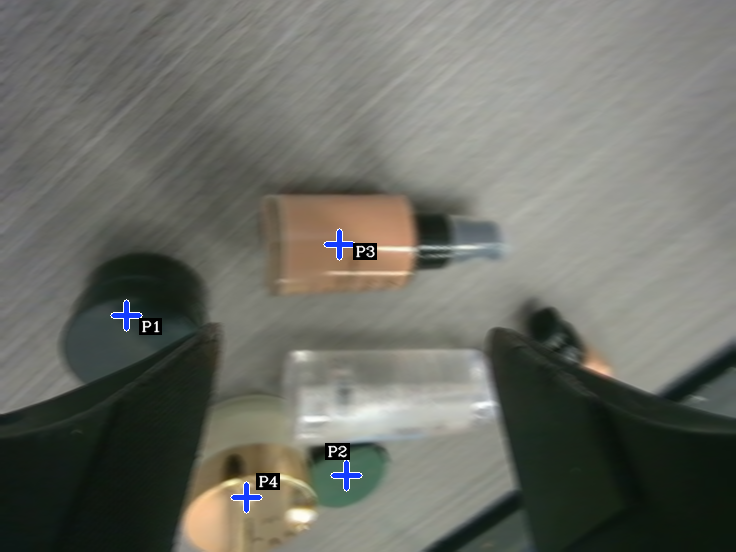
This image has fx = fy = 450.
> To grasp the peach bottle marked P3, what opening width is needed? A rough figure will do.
Approximately 34 mm.
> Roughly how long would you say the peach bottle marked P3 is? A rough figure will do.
Approximately 94 mm.
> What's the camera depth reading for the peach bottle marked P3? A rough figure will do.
Approximately 154 mm.
